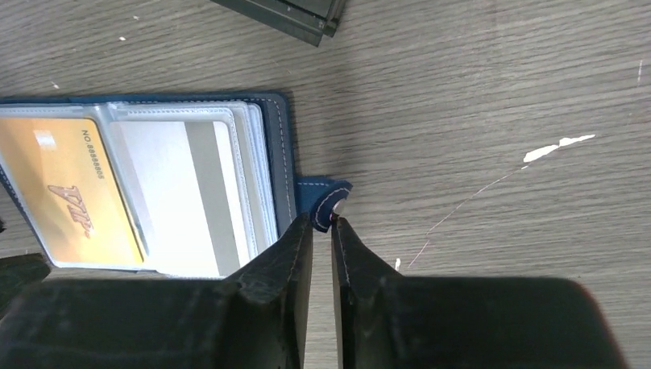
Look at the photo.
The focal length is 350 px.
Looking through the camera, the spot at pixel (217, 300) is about 0.034 m away.
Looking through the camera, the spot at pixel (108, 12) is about 0.143 m away.
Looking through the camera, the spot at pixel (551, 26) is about 0.123 m away.
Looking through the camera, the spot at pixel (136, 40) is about 0.147 m away.
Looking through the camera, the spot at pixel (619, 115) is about 0.133 m away.
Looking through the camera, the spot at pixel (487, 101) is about 0.138 m away.
